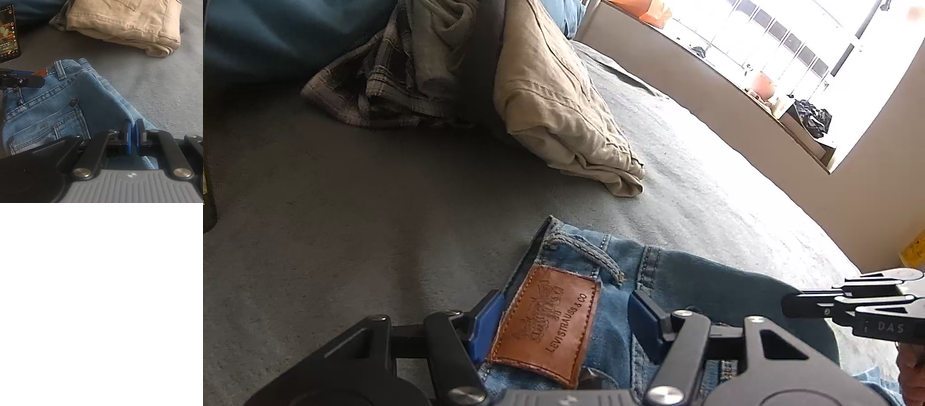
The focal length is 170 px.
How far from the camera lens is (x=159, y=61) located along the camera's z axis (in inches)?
13.04

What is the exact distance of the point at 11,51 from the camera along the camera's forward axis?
0.46 meters

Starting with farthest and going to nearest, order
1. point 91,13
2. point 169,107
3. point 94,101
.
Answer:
point 91,13 > point 169,107 > point 94,101

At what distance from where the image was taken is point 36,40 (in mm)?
500

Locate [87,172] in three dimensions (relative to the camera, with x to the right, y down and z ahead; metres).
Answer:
(-0.006, 0.027, 0.062)

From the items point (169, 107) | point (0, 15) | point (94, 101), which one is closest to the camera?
point (94, 101)

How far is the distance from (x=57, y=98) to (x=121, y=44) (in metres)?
0.20

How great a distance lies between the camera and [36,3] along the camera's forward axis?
1.438 ft

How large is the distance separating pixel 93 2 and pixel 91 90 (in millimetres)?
235

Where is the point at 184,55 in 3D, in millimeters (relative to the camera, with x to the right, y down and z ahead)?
(175, -96, 323)

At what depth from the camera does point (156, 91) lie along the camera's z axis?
290mm

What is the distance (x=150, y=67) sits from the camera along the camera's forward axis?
326 mm

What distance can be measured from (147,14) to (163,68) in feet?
0.45

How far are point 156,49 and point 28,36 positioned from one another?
0.44 meters

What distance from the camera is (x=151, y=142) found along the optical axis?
9.5cm

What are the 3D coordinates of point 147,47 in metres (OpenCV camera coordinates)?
(0.092, -0.112, 0.333)

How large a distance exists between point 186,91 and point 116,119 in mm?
170

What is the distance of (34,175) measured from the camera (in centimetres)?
5.9

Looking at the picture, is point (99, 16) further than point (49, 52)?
No

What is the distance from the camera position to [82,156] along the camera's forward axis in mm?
73

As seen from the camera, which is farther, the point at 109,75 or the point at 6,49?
the point at 6,49

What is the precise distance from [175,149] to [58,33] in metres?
0.50
